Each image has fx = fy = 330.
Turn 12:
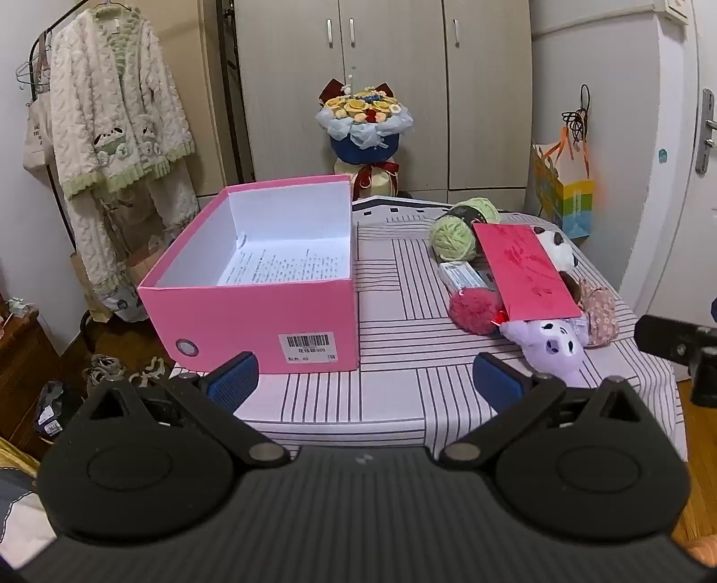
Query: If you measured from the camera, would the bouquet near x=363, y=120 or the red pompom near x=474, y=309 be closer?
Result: the red pompom
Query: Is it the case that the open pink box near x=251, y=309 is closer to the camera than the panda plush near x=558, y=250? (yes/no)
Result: yes
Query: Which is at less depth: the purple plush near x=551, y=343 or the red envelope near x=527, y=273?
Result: the purple plush
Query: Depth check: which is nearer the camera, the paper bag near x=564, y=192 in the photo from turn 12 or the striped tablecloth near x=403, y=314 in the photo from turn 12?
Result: the striped tablecloth
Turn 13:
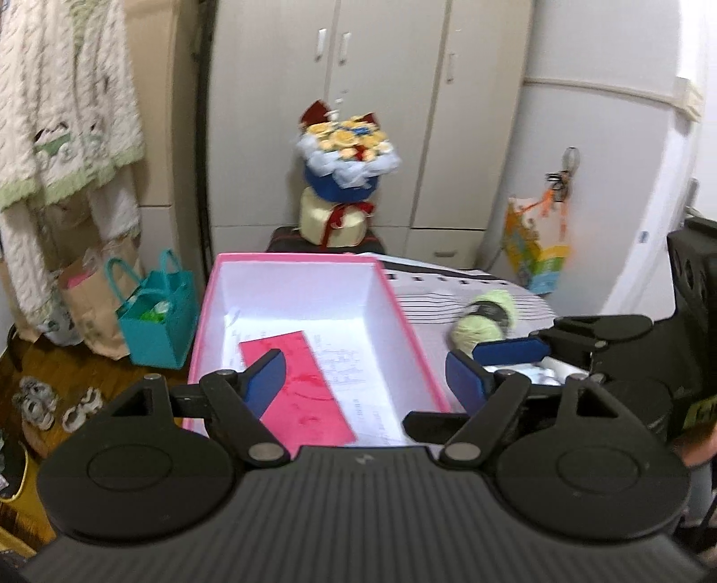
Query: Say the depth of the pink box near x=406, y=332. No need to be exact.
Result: 33 cm
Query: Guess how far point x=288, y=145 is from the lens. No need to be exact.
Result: 96 cm
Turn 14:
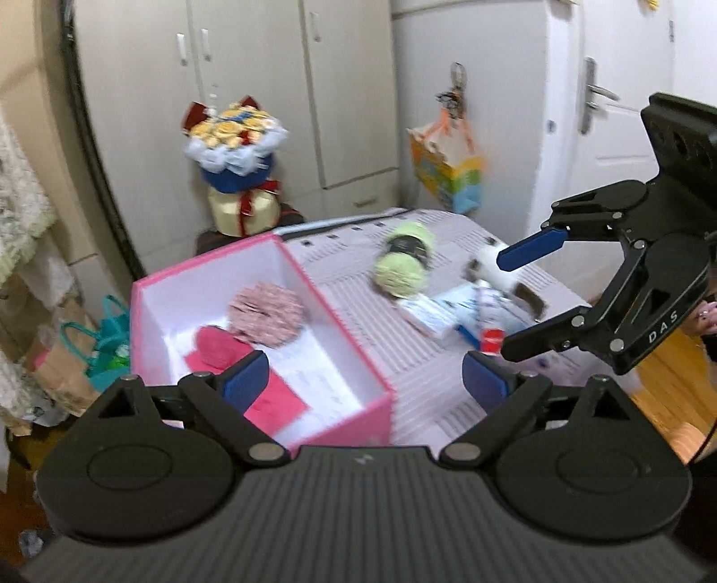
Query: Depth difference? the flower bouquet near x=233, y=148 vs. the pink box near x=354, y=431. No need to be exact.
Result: 47 cm
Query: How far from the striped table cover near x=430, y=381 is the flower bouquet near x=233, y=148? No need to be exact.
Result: 66 cm
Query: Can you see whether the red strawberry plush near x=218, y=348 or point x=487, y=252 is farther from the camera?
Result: point x=487, y=252
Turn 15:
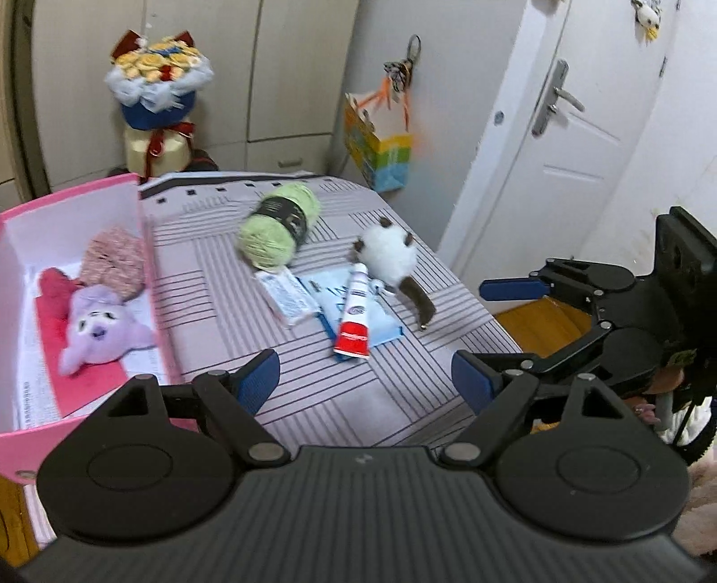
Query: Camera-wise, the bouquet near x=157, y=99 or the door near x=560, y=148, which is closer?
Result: the bouquet
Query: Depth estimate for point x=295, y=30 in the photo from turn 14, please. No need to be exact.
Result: 83 cm
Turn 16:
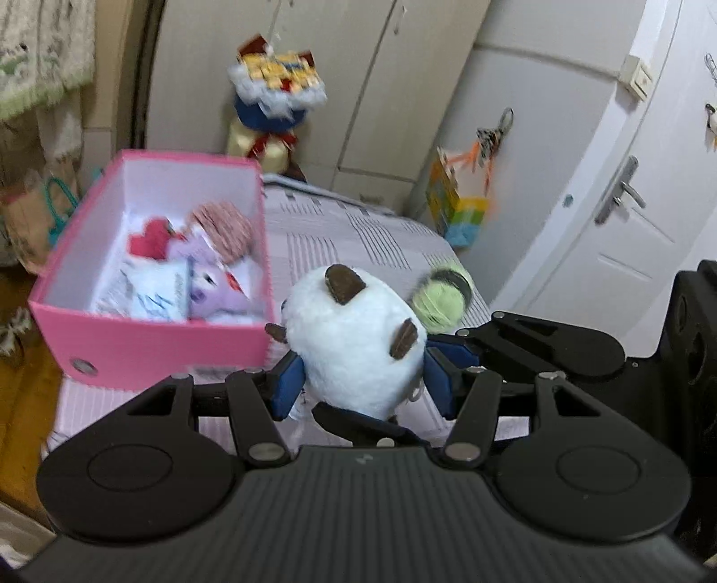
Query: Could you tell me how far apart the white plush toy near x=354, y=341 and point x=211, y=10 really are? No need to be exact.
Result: 107 cm
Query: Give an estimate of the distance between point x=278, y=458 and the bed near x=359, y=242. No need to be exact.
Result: 51 cm
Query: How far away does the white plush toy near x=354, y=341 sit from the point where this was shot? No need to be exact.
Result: 14 cm
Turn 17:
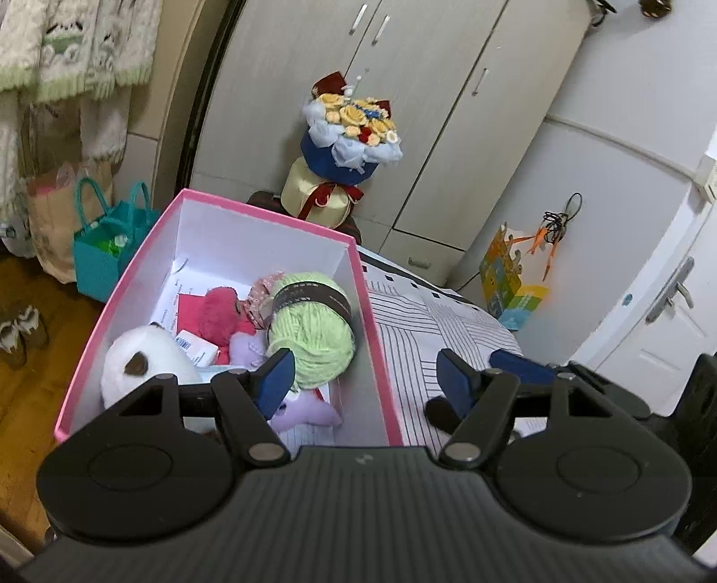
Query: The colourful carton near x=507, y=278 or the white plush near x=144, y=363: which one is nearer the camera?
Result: the white plush
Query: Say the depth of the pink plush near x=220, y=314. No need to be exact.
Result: 29 cm
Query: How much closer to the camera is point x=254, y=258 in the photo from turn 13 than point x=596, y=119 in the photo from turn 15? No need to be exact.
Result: 39 cm
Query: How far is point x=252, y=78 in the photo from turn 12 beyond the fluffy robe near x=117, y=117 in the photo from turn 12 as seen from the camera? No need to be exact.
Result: 22 cm
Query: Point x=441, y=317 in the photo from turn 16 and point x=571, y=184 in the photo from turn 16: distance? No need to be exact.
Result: 55 cm
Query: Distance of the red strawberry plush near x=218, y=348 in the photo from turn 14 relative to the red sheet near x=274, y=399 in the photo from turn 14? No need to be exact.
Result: 9 cm
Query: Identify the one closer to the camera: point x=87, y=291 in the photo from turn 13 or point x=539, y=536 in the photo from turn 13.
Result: point x=539, y=536 in the photo from turn 13
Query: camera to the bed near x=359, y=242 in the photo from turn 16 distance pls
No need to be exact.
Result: 56 cm
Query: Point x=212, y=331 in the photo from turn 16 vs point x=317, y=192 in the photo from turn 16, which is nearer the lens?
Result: point x=212, y=331 in the photo from turn 16
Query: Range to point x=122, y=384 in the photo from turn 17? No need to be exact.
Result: 16 cm
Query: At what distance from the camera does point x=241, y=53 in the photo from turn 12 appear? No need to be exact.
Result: 90 cm
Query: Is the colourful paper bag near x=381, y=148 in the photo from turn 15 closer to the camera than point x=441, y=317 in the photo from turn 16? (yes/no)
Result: no
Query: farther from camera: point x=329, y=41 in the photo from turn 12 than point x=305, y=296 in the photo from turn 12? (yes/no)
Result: yes
